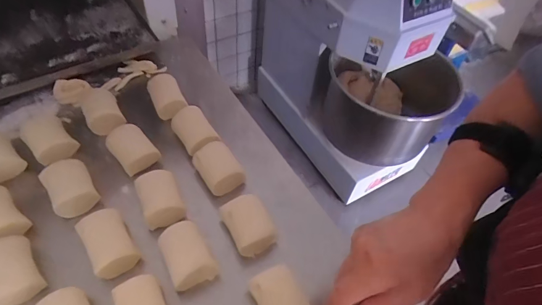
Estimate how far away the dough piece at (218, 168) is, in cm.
48.3
